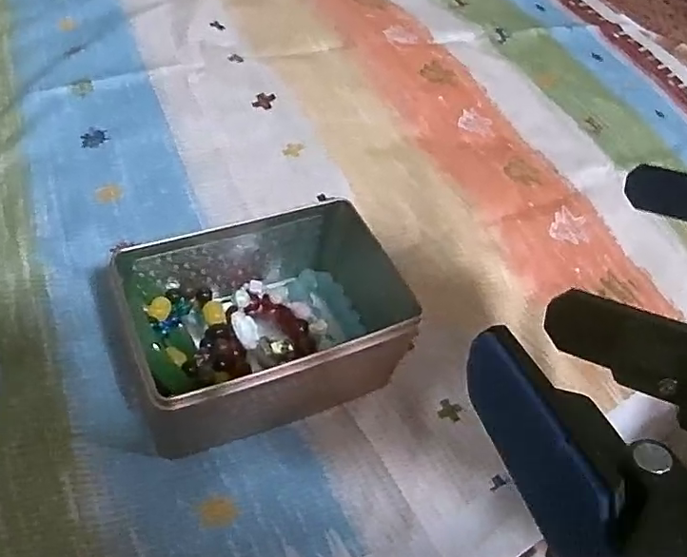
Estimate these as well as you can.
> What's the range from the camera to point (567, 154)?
Around 50.8cm.
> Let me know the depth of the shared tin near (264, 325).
Close to 33.8cm.
